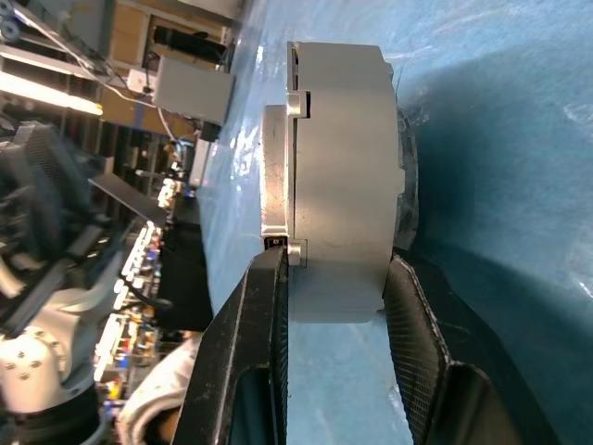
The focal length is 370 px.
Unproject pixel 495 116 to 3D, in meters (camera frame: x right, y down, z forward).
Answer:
(0.055, -0.030, 0.099)

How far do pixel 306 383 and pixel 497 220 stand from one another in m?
0.118

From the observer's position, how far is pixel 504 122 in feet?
0.315

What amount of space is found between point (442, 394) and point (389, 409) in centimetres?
6.0

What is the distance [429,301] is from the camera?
0.068 metres

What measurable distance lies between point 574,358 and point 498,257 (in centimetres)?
2.7

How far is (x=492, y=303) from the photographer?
8.8 cm

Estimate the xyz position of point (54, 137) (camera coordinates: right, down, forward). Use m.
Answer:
(-0.114, -0.042, 0.174)

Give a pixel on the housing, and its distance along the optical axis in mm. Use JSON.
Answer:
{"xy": [338, 176], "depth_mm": 84}

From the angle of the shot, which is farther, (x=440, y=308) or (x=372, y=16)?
(x=372, y=16)

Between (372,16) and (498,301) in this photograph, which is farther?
(372,16)

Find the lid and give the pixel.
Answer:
[277, 140]

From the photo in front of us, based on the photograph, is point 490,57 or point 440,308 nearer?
point 440,308

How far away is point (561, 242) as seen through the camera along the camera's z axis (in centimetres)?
7.6

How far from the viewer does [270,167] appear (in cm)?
9.9

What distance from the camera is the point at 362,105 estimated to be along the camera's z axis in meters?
0.088

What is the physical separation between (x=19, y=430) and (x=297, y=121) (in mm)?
311

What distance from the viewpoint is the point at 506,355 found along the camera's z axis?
0.201 ft

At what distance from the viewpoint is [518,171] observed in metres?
0.089
